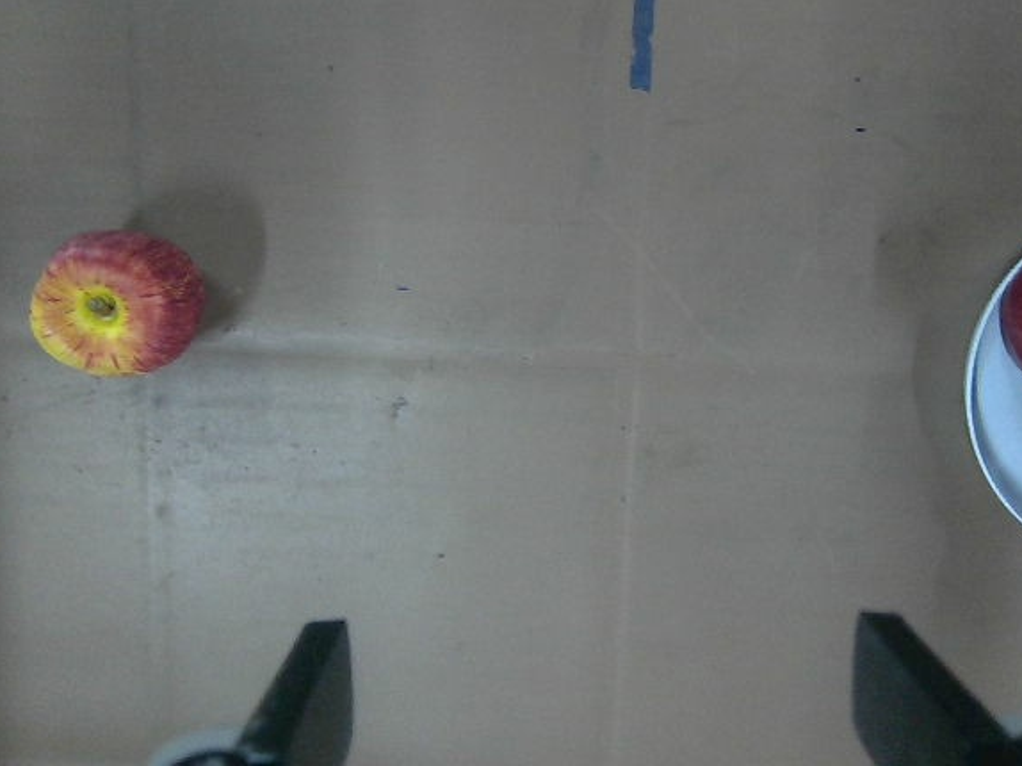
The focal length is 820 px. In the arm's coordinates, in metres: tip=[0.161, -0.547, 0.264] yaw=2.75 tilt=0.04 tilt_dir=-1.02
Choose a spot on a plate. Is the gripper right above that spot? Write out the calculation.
Plate: pixel (1017, 426)
Spot straight below the gripper: (580, 416)
Gap right in the picture ≈ 0.222 m
Gap up in the picture ≈ -0.007 m
Picture right, in the arm's axes = (cos(yaw), sin(yaw)) = (cos(2.75), sin(2.75)) = (-0.924, 0.382)
Picture up, in the arm's axes = (-sin(yaw), cos(yaw)) = (-0.382, -0.924)
Move = gap right * picture right + gap up * picture up = 0.222 * (-0.924, 0.382) + (-0.007) * (-0.382, -0.924) = (-0.202, 0.091) m
New position = tip + move = (0.161, -0.547) + (-0.202, 0.091) = (-0.041, -0.456) m
Distance to move = sqrt((-0.202)^2 + 0.091^2) = 0.222 m
Lined up (within 0.02 m)? 0.222 >= 0.02, so no
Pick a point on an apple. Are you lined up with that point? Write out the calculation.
Apple: pixel (118, 294)
Spot straight below the gripper: (580, 416)
Gap right in the picture ≈ -0.203 m
Gap up in the picture ≈ 0.068 m
Picture right, in the arm's axes = (cos(yaw), sin(yaw)) = (cos(2.75), sin(2.75)) = (-0.924, 0.382)
Picture up, in the arm's axes = (-sin(yaw), cos(yaw)) = (-0.382, -0.924)
Move = gap right * picture right + gap up * picture up = -0.203 * (-0.924, 0.382) + 0.068 * (-0.382, -0.924) = (0.162, -0.140) m
New position = tip + move = (0.161, -0.547) + (0.162, -0.140) = (0.323, -0.687) m
Distance to move = sqrt(0.162^2 + (-0.140)^2) = 0.214 m
Lined up (within 0.02 m)? 0.214 >= 0.02, so no
